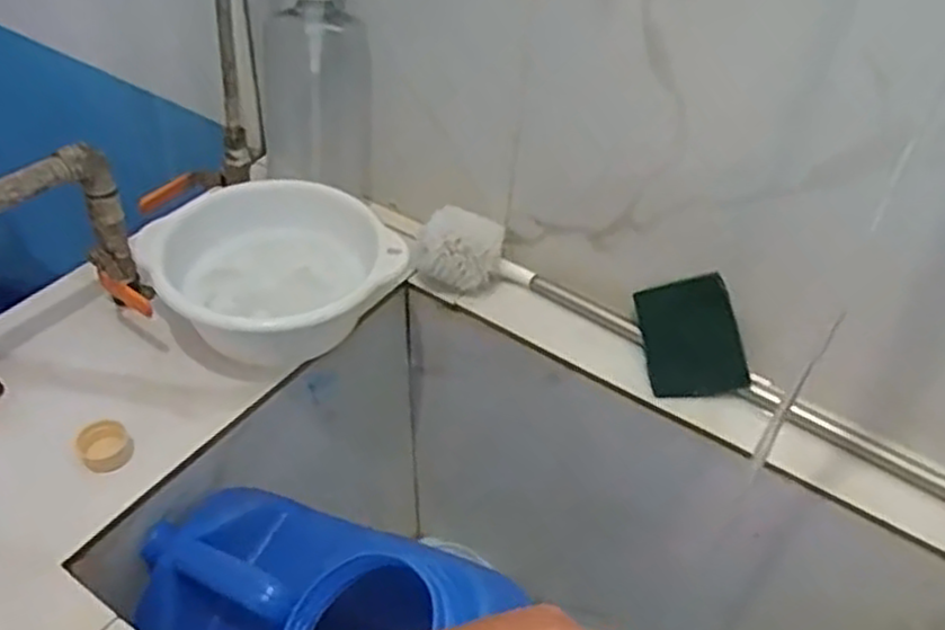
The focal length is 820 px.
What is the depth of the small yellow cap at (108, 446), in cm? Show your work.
Edges: (74, 446), (134, 446)
Actual size ≈ 4.8 cm
Size in the image = 134 − 74 = 60 px
Distance = focal length × actual size ÷ size in the image = 820 × 4.8 ÷ 60 = 65.6 cm
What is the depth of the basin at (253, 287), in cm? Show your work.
Edges: (200, 195), (342, 340)
Actual size ≈ 18.2 cm
Size in the image = √((342 − 200)² + (340 − 195)²) = 203 px
Distance = focal length × actual size ÷ size in the image = 820 × 18.2 ÷ 203 = 73.5 cm
